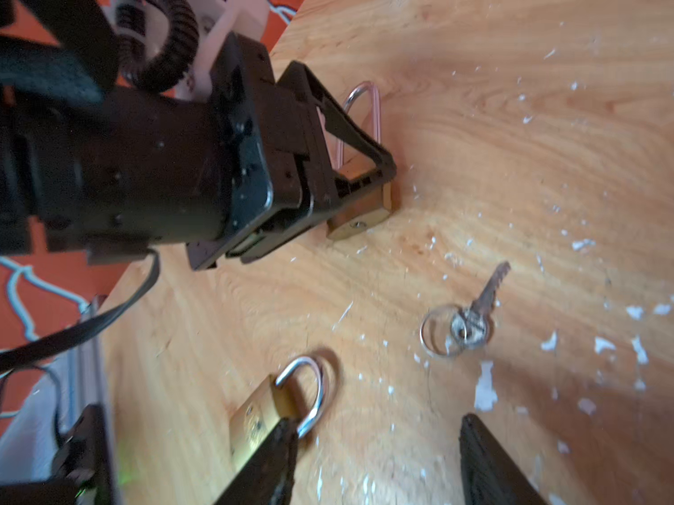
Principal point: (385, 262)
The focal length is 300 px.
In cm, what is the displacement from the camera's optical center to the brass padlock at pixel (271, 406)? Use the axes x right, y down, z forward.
-6.2, 8.0, 17.3

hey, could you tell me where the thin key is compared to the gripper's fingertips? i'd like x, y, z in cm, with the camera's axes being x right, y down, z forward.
5.3, -2.8, 5.5

